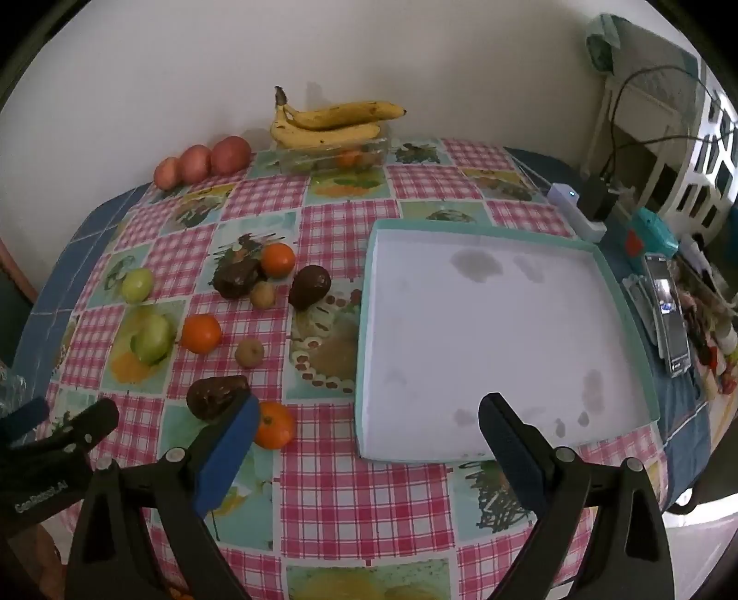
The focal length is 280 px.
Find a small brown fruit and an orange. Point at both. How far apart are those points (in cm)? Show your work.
Small brown fruit: at (249, 353), depth ~ 22.0 cm
Orange: at (201, 330), depth ~ 22.0 cm
Difference in the image plane ~ 5.3 cm
Depth difference = 22.0 - 22.0 = 0.0 cm
Total distance = sqrt(difference in the image plane**2 + depth difference**2) = sqrt(5.3**2 + 0.0**2) = 5.3 cm
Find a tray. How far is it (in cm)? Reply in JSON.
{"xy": [470, 311], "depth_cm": 25.4}
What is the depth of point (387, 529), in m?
0.16
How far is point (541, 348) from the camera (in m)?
0.23
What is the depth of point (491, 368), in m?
0.22
